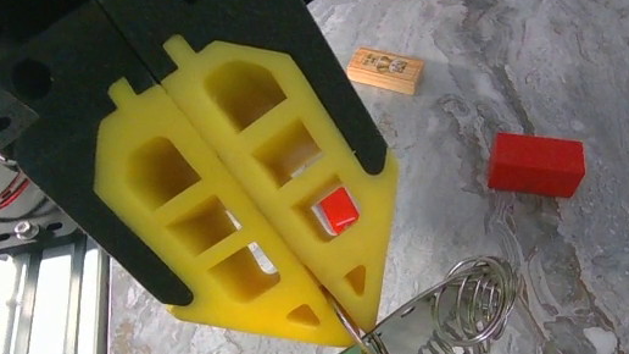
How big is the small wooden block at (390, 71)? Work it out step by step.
Physical size ≈ 6.0 cm
Edges: (350, 61), (418, 78)
Size in the image = √((418 - 350)² + (78 - 61)²) = 70 px
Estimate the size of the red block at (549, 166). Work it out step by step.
Physical size ≈ 6.2 cm
Edges: (491, 159), (584, 171)
Size in the image = √((584 - 491)² + (171 - 159)²) = 94 px
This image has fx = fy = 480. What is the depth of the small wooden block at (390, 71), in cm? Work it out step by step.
Distance from the camera = focal length · physical size / size in the image = 480 · 6.0 / 70 = 41.1 cm
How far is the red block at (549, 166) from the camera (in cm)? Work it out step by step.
Distance from the camera = focal length · physical size / size in the image = 480 · 6.2 / 94 = 31.7 cm
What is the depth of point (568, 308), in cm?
29.7
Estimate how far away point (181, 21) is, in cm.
7.2
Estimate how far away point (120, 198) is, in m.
0.08
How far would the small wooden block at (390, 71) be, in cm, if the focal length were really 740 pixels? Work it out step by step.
Distance from the camera = focal length · physical size / size in the image = 740 · 6.0 / 70 = 63.4 cm
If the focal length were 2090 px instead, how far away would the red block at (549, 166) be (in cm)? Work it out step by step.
Distance from the camera = focal length · physical size / size in the image = 2090 · 6.2 / 94 = 137.9 cm
